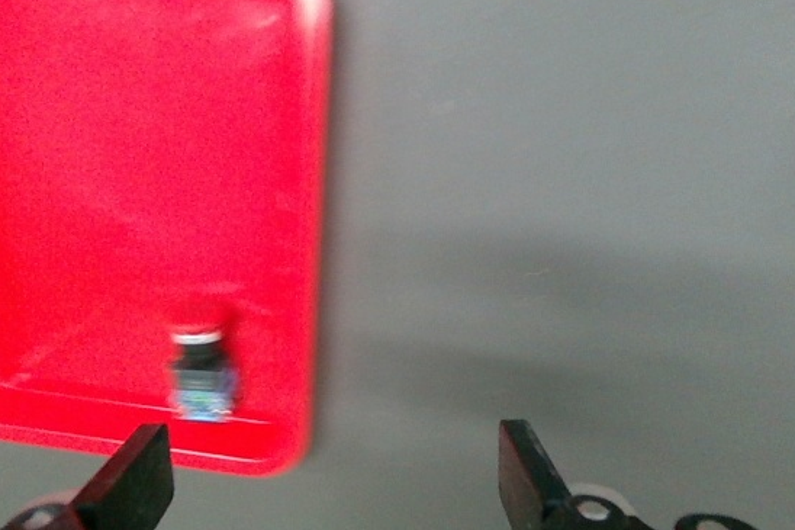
lateral correction for the red tray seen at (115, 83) ... Left
the red tray forward separation from the jaw tips along the approach axis ... 0.190 m
the red tray vertical displacement from gripper boresight, wrist camera ... Up 0.145 m
